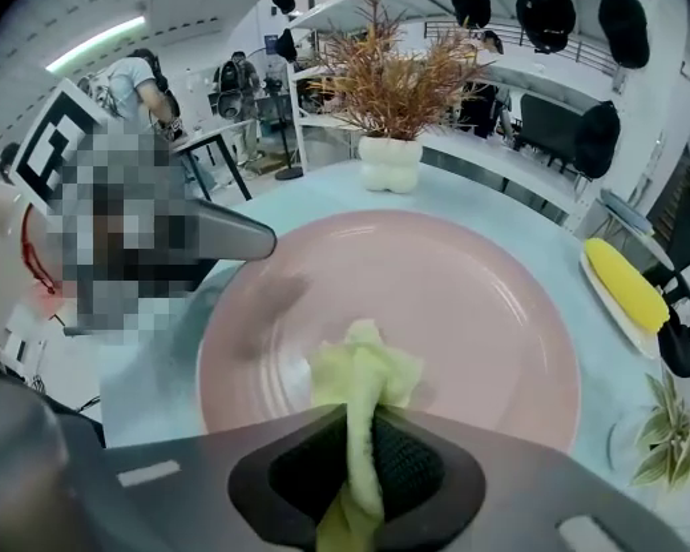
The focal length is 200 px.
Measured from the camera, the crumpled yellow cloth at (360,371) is 3.7 inches away.
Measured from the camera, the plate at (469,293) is 6.0 inches away.
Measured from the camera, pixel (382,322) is 5.7 inches away.
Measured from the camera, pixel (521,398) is 3.4 inches away.
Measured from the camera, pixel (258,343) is 5.2 inches away.
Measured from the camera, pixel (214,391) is 3.8 inches away.
